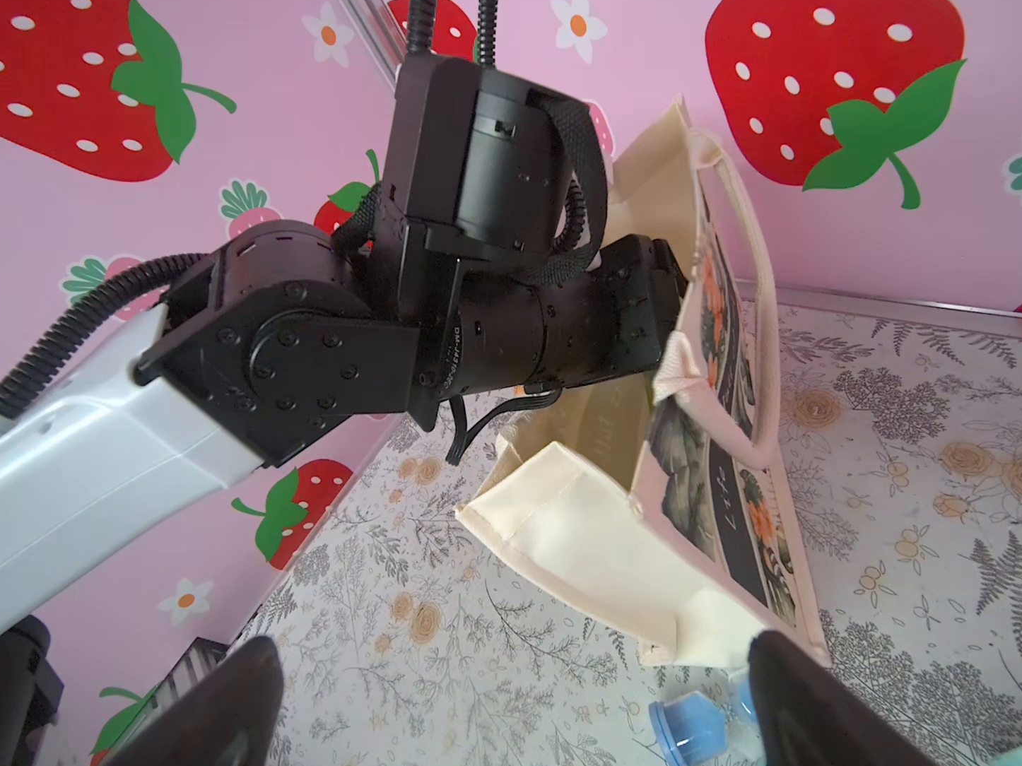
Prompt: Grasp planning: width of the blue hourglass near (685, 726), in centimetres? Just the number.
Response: 5.1

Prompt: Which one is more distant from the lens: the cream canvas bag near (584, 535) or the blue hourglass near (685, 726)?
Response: blue hourglass

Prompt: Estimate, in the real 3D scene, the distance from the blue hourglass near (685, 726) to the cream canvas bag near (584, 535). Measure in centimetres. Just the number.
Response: 18.1

